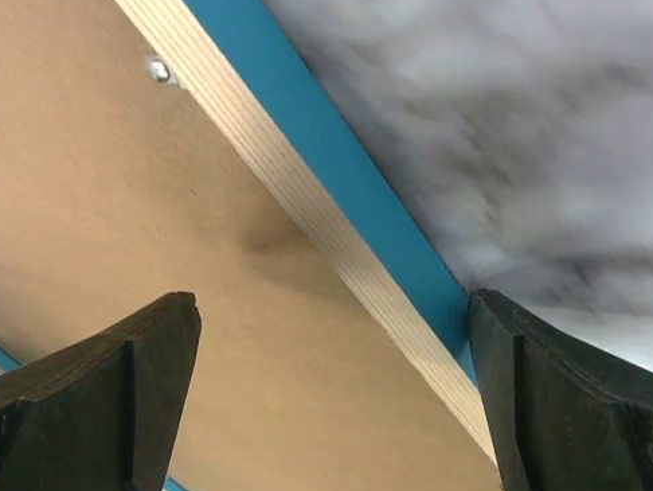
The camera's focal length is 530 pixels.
<question>Tell me: the spot at <8, 223> or the spot at <571, 119>, which is nearer the camera?</question>
<answer>Looking at the spot at <8, 223> and the spot at <571, 119>, the camera sits closer to the spot at <571, 119>.</answer>
<question>Is the spot at <195, 16> in front of the spot at <216, 336>, as seen from the camera?</question>
<answer>yes</answer>
<question>Looking at this photo, what's the depth of the spot at <78, 63>?</question>
<answer>The camera's distance to the spot at <78, 63> comes out to 145 millimeters.</answer>
